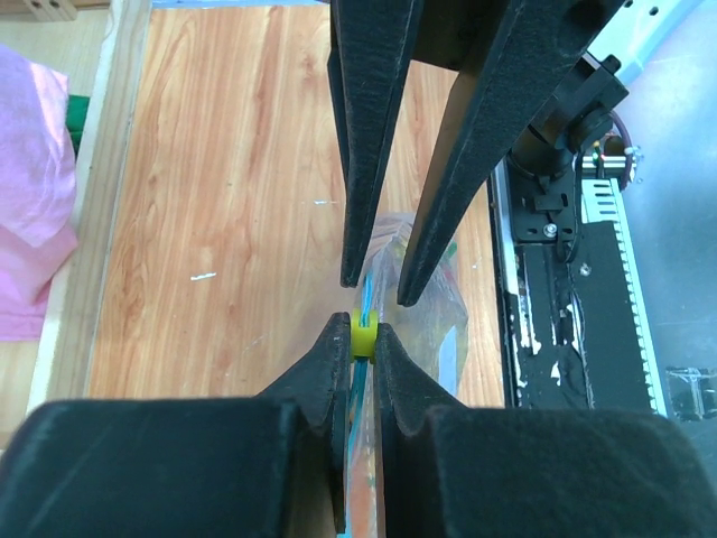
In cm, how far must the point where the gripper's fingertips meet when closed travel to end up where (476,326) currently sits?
29.0

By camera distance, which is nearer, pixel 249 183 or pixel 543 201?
pixel 543 201

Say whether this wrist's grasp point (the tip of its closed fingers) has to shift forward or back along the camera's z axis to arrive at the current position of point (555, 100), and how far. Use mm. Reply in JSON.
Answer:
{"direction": "forward", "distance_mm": 202}

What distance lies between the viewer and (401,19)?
3.36 inches

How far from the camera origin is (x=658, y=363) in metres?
0.397

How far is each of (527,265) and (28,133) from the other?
407 millimetres

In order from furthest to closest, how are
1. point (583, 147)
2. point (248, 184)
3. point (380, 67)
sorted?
1. point (248, 184)
2. point (583, 147)
3. point (380, 67)

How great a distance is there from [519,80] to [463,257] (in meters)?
0.360

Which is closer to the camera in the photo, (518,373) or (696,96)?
(518,373)

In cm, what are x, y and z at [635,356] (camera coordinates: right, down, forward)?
(24.9, 7.7, 39.9)

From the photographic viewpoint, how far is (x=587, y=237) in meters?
0.440

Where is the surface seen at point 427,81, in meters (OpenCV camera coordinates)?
(0.074, -0.227, 0.517)

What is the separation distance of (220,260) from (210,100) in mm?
209

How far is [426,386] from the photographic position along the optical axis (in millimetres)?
87

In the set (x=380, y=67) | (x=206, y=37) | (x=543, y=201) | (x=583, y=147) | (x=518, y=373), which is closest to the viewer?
(x=380, y=67)

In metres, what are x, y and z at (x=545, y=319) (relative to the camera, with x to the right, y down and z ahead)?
(0.172, 0.045, 0.417)

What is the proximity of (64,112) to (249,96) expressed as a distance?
0.887 ft

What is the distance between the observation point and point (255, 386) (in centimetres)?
40.7

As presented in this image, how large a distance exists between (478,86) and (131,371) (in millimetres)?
429

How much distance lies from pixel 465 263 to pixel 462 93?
1.130 ft

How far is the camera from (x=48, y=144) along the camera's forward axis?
25.8cm

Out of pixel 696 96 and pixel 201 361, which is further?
pixel 696 96

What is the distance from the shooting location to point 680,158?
1.540ft

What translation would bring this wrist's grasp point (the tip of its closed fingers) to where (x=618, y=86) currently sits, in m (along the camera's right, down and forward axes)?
(0.196, -0.162, 0.184)

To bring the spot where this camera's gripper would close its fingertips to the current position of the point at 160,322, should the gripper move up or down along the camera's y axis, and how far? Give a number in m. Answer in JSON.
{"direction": "down", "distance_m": 0.030}

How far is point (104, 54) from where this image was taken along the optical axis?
48.1cm

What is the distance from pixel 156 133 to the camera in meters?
0.506
